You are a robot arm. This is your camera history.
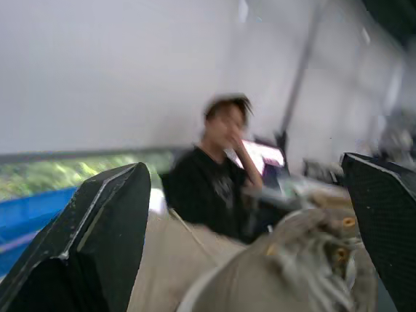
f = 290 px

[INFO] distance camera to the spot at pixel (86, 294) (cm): 6.3
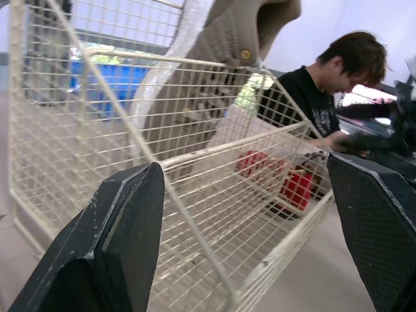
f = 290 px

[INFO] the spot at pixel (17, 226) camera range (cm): 25.4
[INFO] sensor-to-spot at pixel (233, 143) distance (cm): 20.6
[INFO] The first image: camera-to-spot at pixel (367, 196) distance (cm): 8.9
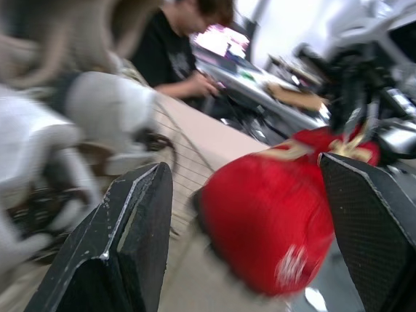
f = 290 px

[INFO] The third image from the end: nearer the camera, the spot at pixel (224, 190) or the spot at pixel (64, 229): spot at pixel (64, 229)
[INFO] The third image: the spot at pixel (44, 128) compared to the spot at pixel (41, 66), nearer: spot at pixel (44, 128)
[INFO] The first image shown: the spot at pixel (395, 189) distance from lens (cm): 7.3
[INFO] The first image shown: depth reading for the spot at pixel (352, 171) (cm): 10.0
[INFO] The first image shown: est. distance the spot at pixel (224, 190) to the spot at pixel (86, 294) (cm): 100.9
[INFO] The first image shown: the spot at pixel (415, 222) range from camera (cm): 6.6
